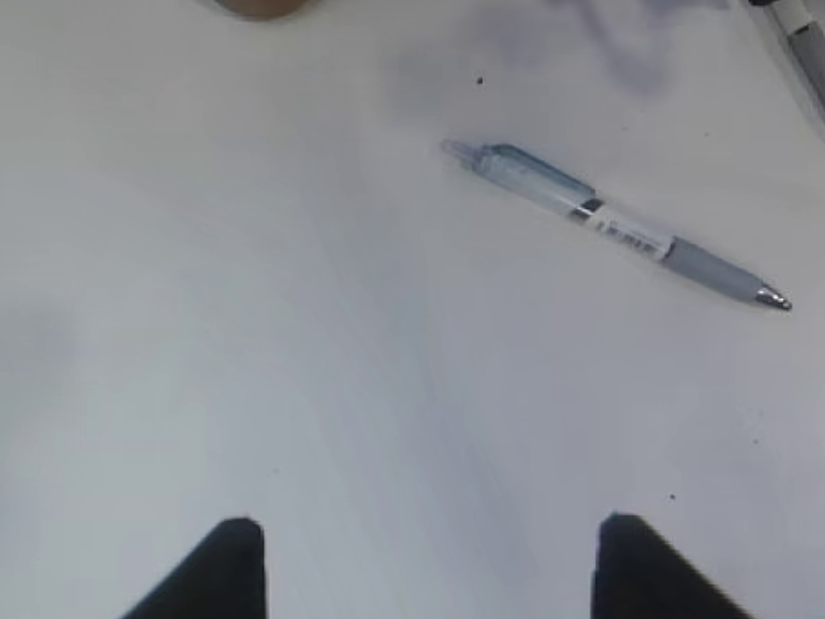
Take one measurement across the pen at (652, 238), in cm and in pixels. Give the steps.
Physical size ≈ 14.7 cm
Edges: (459, 142), (790, 307)
Size in pixels = sqrt((790 - 459)^2 + (307 - 142)^2) = 370 px
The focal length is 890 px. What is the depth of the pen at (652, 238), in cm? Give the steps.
Distance from the camera = focal length * physical size / size in pixels = 890 * 14.7 / 370 = 35.4 cm
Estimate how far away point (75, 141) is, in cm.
34.1
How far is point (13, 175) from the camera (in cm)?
33.8
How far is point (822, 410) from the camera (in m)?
0.364
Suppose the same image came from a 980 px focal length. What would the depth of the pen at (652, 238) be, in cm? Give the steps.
Distance from the camera = focal length * physical size / size in pixels = 980 * 14.7 / 370 = 38.9 cm
